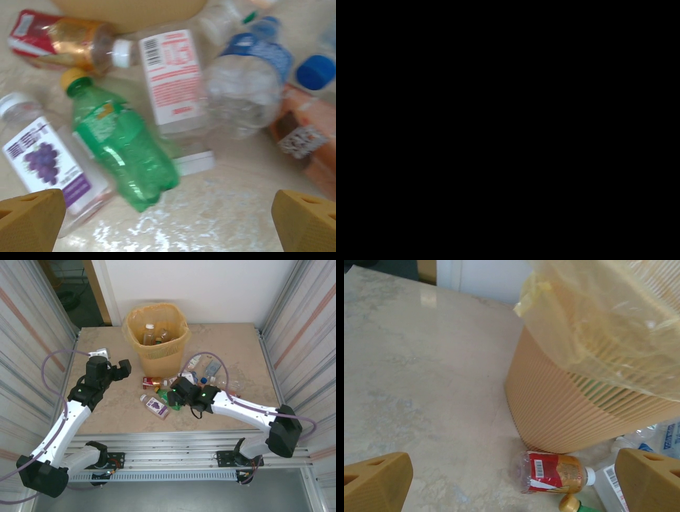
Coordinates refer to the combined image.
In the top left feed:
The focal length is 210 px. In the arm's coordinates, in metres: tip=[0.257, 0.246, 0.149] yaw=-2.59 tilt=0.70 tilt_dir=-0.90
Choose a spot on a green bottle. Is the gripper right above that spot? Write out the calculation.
Green bottle: pixel (123, 152)
Going straight down, the gripper lands at: (179, 186)
Offset right in the picture ~ -0.047 m
Offset up in the picture ~ 0.029 m
Picture right, in the arm's axes = (cos(yaw), sin(yaw)) = (cos(-2.59), sin(-2.59)) = (-0.852, -0.524)
Picture up, in the arm's axes = (-sin(yaw), cos(yaw)) = (0.524, -0.852)
Move = offset right * picture right + offset up * picture up = -0.047 * (-0.852, -0.524) + 0.029 * (0.524, -0.852) = (0.055, 0.000) m
New position = tip + move = (0.257, 0.246) + (0.055, 0.000) = (0.312, 0.246) m
Length of the move = sqrt(0.055**2 + 0.000**2) = 0.055 m
Lined up (within 0.02 m)? 0.055 >= 0.02, so no
